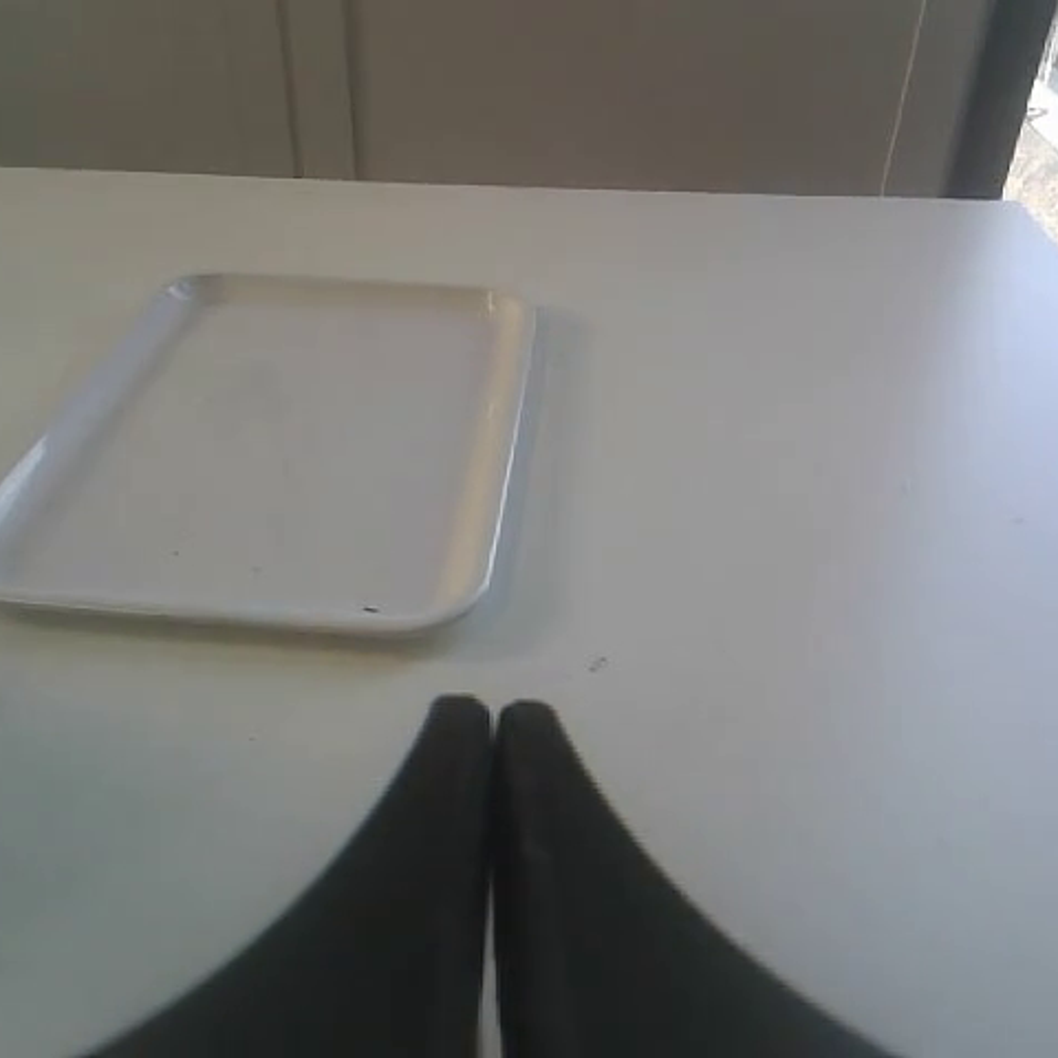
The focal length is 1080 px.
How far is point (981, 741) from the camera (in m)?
0.31
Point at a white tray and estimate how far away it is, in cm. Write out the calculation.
Location: (283, 457)
Edge pixels: (47, 429), (508, 469)
Span in the image = √((508 − 47)² + (469 − 429)²) = 463 px
Actual span ≈ 19.3 cm
Depth = focal length × actual span / span in the image = 1080 × 19.3 / 463 = 45.0 cm
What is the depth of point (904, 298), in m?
0.54
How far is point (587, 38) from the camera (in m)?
0.74
